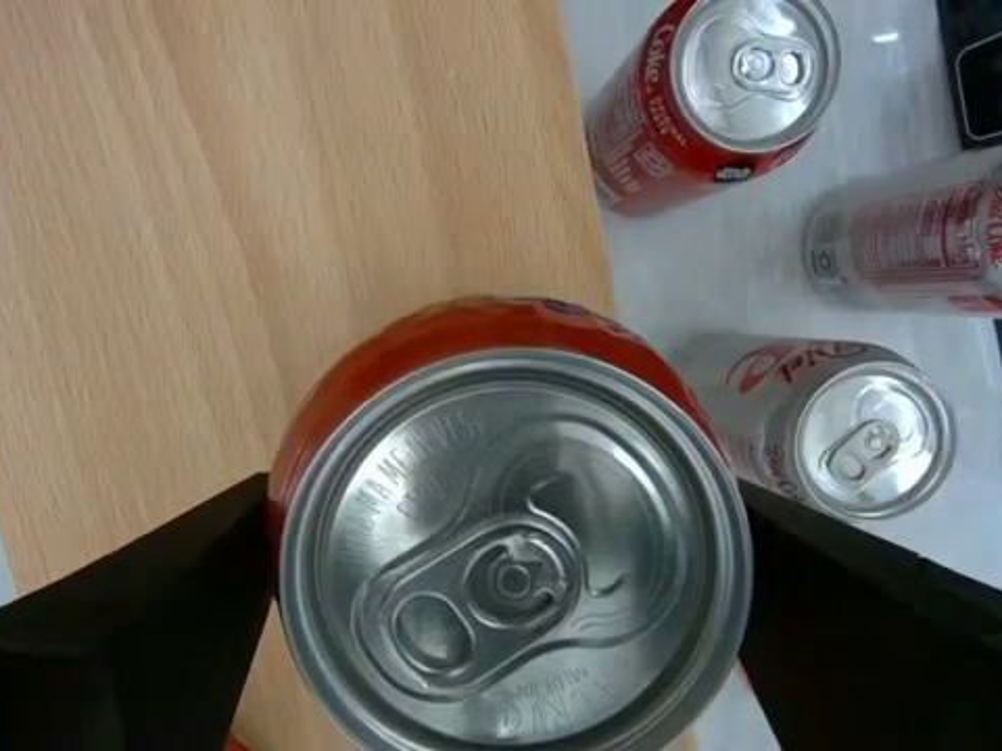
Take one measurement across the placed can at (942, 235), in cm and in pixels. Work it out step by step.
Actual size ≈ 5.7 cm
Edges: (942, 161), (942, 309)
Apparent size = 309 − 161 = 148 px
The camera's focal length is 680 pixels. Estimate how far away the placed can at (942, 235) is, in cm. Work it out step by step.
Distance = focal length × actual size / apparent size = 680 × 5.7 / 148 = 26.2 cm
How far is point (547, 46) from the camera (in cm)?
18.4
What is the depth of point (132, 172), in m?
0.191
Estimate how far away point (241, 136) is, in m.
0.191
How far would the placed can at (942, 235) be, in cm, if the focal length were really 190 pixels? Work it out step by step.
Distance = focal length × actual size / apparent size = 190 × 5.7 / 148 = 7.3 cm
